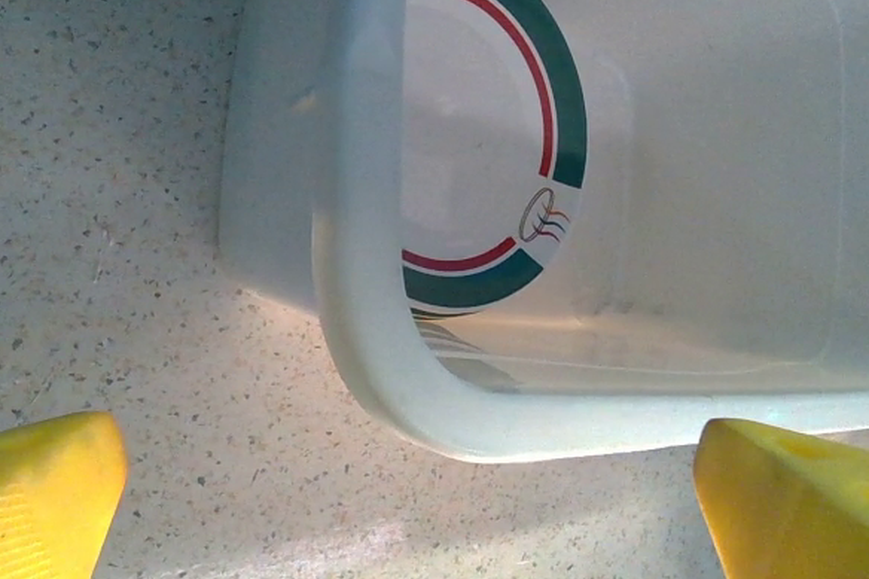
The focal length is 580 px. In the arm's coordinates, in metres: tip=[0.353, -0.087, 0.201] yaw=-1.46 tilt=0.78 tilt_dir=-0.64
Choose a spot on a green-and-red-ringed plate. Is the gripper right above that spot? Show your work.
Green-and-red-ringed plate: at (488, 133)
Going straight down, the gripper lands at: (370, 431)
Error right in the image: about 0.147 m
Error up in the image: about 0.101 m
Image right, in the arm's axes = (cos(yaw), sin(yaw)) = (cos(-1.46), sin(-1.46)) = (0.111, -0.994)
Image up, in the arm's axes = (-sin(yaw), cos(yaw)) = (0.994, 0.111)
Move = error right * image right + error up * image up = 0.147 * (0.111, -0.994) + 0.101 * (0.994, 0.111) = (0.117, -0.135) m
Goal = tip + move = (0.353, -0.087) + (0.117, -0.135) = (0.470, -0.222) m
Length of the move = sqrt(0.117^2 + (-0.135)^2) = 0.179 m
Lined up (within 0.02 m)? 0.179 >= 0.02, so no
